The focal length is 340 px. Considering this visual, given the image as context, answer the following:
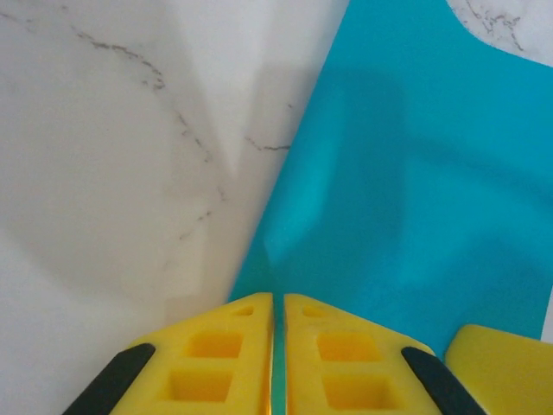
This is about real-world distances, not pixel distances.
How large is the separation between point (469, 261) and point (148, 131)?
0.117 metres

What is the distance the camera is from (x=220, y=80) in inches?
3.17

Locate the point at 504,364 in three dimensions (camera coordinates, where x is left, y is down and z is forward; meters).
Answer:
(-0.065, 0.045, 0.096)

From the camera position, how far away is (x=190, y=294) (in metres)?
0.085

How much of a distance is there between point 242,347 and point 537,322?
5.88 inches

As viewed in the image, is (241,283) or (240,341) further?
(241,283)

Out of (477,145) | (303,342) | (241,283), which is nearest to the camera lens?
(303,342)

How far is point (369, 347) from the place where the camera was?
0.221 feet

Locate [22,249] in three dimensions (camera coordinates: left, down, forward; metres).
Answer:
(0.052, 0.009, 0.069)

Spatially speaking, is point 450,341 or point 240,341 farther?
point 450,341

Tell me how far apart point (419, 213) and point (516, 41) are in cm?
7.4

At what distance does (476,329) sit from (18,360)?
0.128 m

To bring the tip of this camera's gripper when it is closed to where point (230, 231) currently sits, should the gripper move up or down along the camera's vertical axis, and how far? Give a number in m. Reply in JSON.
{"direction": "up", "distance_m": 0.023}

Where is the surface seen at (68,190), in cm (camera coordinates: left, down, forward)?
(4.4, -0.3, 7.1)

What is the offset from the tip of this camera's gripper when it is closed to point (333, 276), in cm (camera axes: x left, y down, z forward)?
(-1.6, -0.9, 0.5)

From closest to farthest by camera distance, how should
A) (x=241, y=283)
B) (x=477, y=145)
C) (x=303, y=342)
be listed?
(x=303, y=342), (x=241, y=283), (x=477, y=145)

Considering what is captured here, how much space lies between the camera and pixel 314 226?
3.77 inches

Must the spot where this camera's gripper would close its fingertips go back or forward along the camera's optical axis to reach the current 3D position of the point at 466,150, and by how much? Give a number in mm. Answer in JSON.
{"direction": "forward", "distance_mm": 20}

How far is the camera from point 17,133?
6.6cm

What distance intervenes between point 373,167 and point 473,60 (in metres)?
0.052

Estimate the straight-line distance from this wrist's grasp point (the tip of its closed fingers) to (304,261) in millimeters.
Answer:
16

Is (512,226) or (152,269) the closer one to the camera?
(152,269)

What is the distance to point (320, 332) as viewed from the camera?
0.225 ft

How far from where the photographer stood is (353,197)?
0.328 ft

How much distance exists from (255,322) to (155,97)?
0.054 m

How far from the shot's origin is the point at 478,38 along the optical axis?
11.3 cm

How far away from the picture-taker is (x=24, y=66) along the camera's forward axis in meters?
0.065
